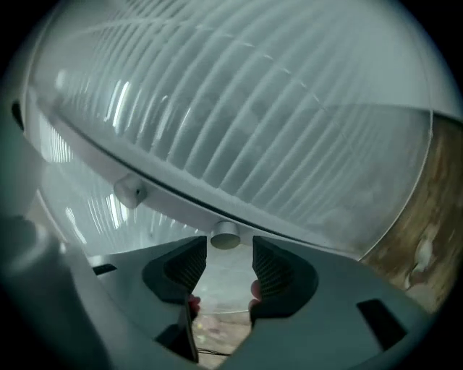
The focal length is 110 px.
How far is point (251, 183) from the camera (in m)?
0.098
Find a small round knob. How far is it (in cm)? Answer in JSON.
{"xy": [226, 236], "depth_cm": 9.5}
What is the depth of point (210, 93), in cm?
6.4
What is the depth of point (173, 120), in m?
0.073
